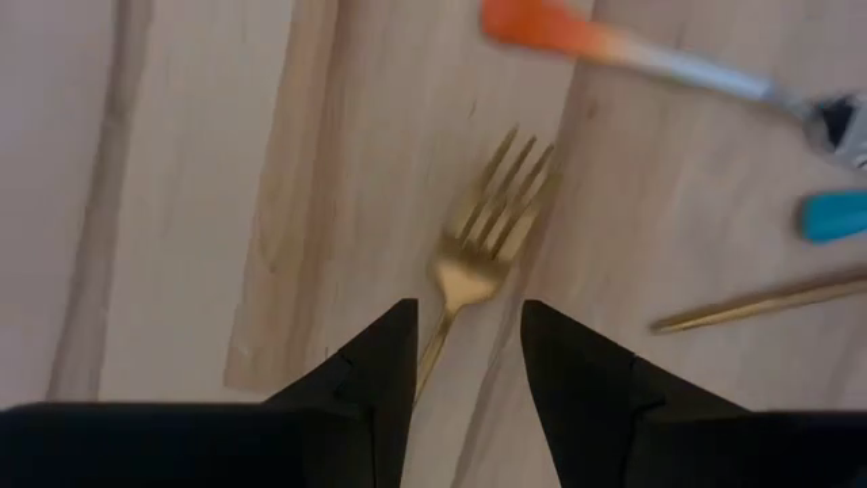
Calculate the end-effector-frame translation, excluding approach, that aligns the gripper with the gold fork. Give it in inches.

right 0.3; up 0.3

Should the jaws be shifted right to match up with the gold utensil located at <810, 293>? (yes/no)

Yes.

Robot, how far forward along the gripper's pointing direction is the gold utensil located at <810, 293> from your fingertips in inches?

2.1

